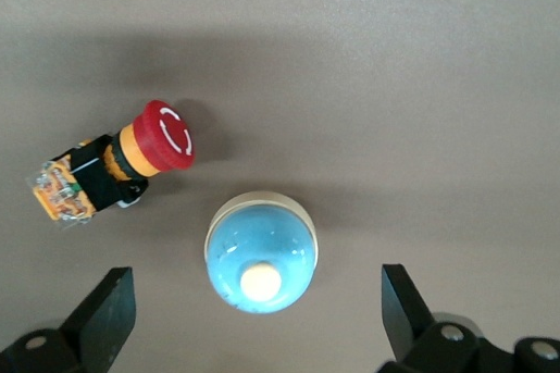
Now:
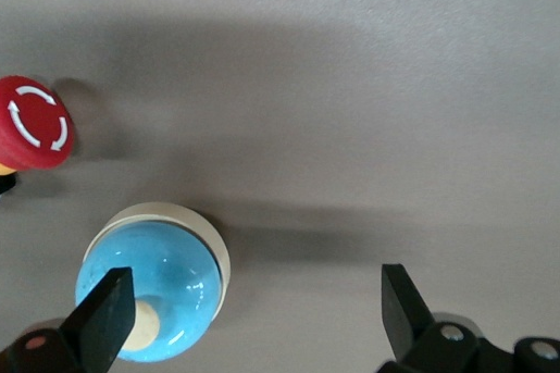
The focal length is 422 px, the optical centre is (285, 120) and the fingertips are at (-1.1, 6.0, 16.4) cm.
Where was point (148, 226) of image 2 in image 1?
[256, 209]
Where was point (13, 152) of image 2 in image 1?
[167, 158]
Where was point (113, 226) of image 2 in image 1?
[228, 212]
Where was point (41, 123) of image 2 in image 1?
[177, 135]
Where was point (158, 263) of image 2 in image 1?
[268, 236]
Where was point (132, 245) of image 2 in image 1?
[245, 225]
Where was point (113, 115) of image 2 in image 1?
[221, 124]
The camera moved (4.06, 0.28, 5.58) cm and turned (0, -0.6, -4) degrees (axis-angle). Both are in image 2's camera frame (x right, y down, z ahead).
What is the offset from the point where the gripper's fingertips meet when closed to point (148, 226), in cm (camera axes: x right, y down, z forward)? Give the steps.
Same point in image 1: (256, 209)
Lens distortion: small
Without the rotation = (256, 209) rotated by (0, 0.6, 4) degrees = (254, 207)
Disparity in x = 254 - 148 = 106 px
Pixels from centre = 254 - 285 = -31 px
Depth = (focal length * move right - pixels from centre * move ahead) / disparity = (422 * 4.06 - (-31) * 5.58) / 106 = (1713.32 - (-172.98)) / 106 = 1886.3 / 106 = 17.8 cm
Right of the camera = (x - centre x) * depth / focal length = (148 - 285) * 17.8 / 422 = -5.8 cm
Down from the camera = (y - centre y) * depth / focal length = (226 - 120) * 17.8 / 422 = 4.5 cm
From the fingertips = (right, down, depth) - fingertips = (-5.8, 4.5, 17.8) - (-1.1, 6.0, 16.4) = (-4.7, -1.5, 1.4) cm
Is that point where the fingertips would close? no
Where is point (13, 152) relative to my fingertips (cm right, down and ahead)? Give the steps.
Same point in image 1: (167, 158)
Lens distortion: small
Without the rotation = (167, 158) rotated by (0, 0.6, 4) degrees = (169, 150)
Disparity in x = 169 - 13 = 156 px
Pixels from centre = 169 - 285 = -116 px
Depth = (focal length * move right - pixels from centre * move ahead) / disparity = (422 * 4.06 - (-116) * 5.58) / 156 = (1713.32 - (-647.28)) / 156 = 2360.6 / 156 = 15.1 cm
Right of the camera = (x - centre x) * depth / focal length = (13 - 285) * 15.1 / 422 = -9.7 cm
Down from the camera = (y - centre y) * depth / focal length = (152 - 120) * 15.1 / 422 = 1.1 cm
From the fingertips = (right, down, depth) - fingertips = (-9.7, 1.1, 15.1) - (-1.1, 6.0, 16.4) = (-8.6, -4.9, -1.3) cm
Is that point where the fingertips would close? no
